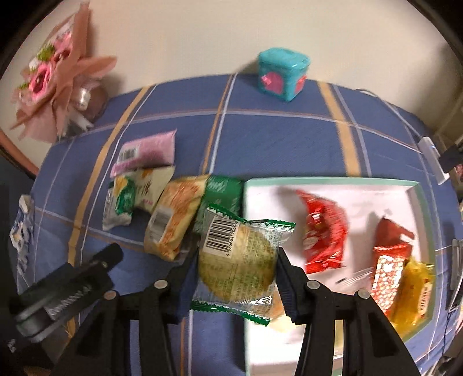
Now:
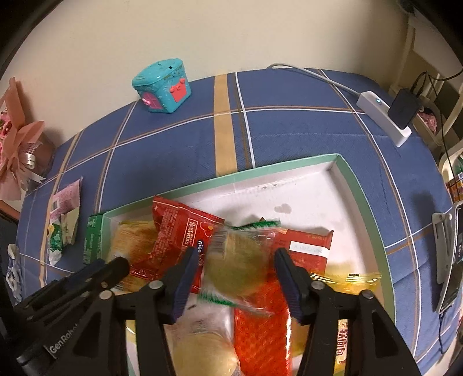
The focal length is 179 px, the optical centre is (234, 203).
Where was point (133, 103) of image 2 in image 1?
[232, 75]
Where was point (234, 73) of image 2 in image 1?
[333, 85]
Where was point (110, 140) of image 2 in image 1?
[214, 104]
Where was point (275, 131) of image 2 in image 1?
[378, 151]
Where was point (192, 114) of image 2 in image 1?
[313, 111]
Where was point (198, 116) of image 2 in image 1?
[319, 115]
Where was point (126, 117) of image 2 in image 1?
[228, 86]
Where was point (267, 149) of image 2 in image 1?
[376, 164]
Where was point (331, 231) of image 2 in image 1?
[412, 232]
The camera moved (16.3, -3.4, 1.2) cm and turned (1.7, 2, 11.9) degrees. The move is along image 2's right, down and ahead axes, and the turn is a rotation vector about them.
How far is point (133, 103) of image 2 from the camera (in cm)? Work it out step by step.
In image 1: (232, 75)
Lens distortion: too large to triangulate
Depth ≈ 32.4 cm
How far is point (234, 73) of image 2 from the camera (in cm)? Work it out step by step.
In image 1: (333, 85)
Lens distortion: too large to triangulate
Depth ≈ 31.0 cm
